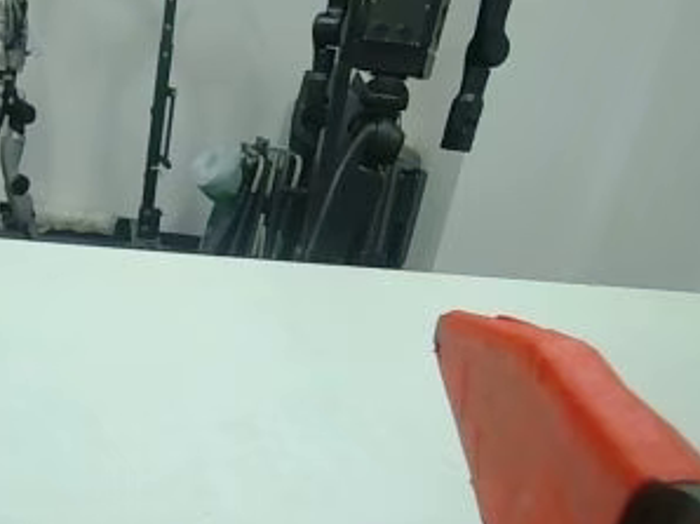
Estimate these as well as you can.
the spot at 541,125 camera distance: 3.039 meters
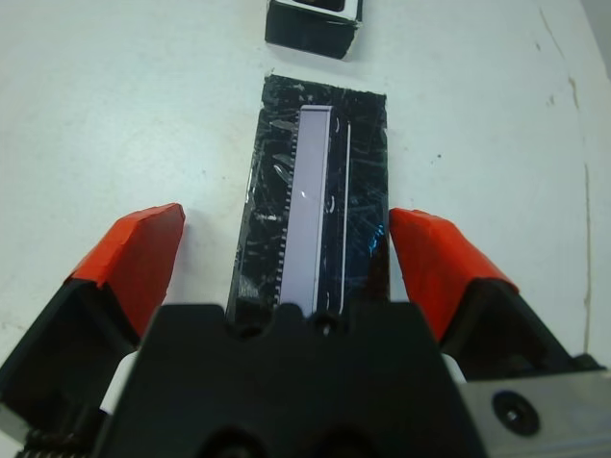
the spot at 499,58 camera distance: 0.196 meters
